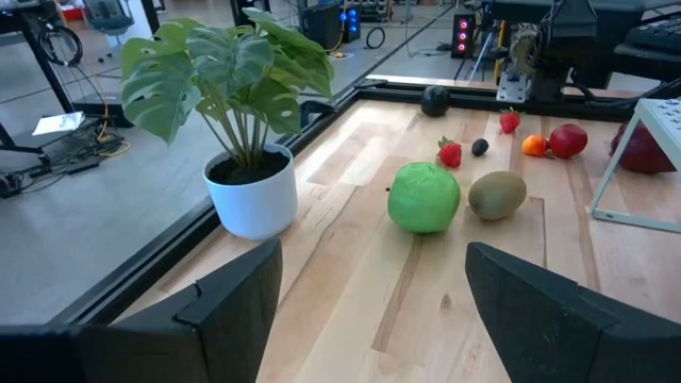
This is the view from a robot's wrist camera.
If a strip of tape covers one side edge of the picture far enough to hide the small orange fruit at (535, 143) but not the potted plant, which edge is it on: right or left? right
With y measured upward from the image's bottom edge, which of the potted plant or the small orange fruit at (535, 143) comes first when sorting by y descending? the potted plant
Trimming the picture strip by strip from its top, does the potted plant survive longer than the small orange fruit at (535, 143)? no
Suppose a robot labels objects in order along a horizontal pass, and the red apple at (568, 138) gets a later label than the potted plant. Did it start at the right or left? left
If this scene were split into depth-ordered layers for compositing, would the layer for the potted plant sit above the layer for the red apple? yes
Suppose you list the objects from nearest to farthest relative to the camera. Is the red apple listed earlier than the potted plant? no
